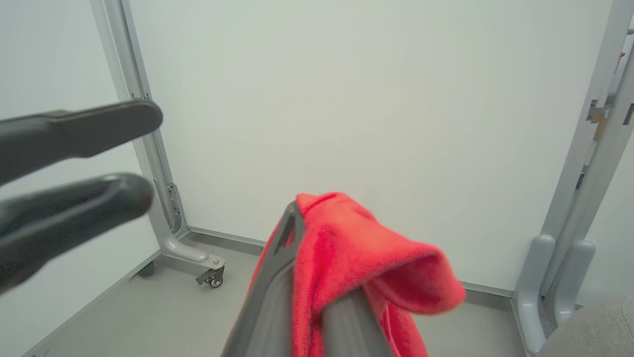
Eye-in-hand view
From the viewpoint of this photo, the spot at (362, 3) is 20 inches away.
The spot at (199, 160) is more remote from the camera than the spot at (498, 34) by 12 inches.
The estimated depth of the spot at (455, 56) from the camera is 20 inches.
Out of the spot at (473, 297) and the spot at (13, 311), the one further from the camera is the spot at (473, 297).
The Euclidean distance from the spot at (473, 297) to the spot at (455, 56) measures 22 inches.
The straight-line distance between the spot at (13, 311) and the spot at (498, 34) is 38 inches.
